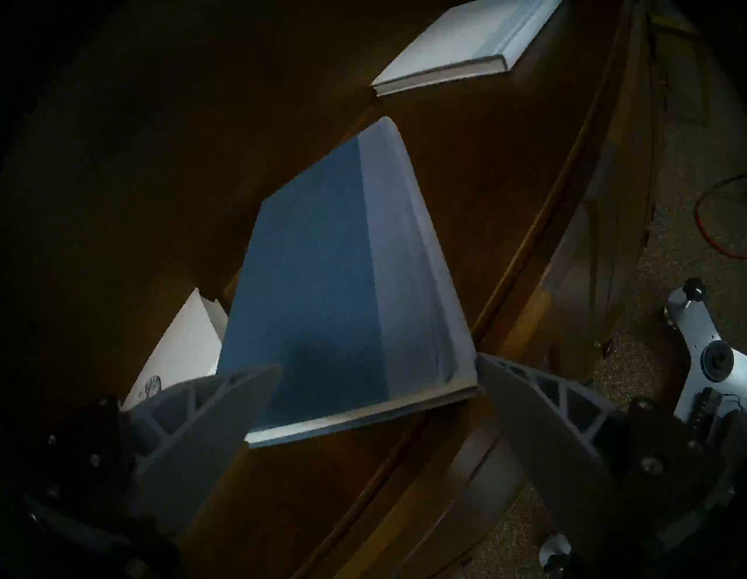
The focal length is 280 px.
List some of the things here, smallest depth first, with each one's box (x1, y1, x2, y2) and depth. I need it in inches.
- white book: [123, 288, 228, 411], 9.3 in
- white book: [371, 0, 561, 96], 10.2 in

